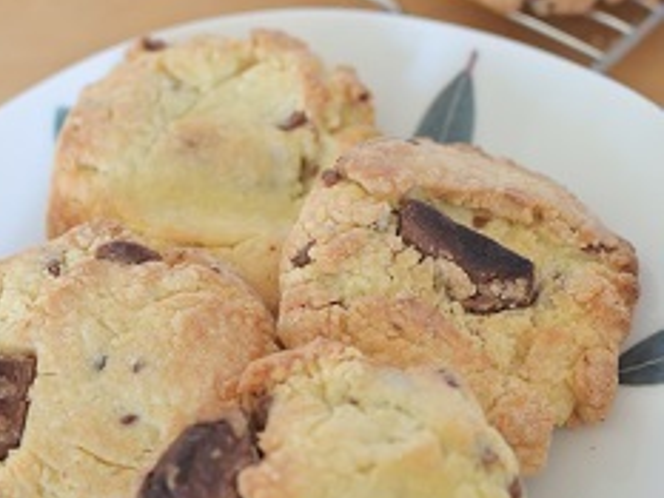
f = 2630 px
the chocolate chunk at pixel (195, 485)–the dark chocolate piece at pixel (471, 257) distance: 7 cm
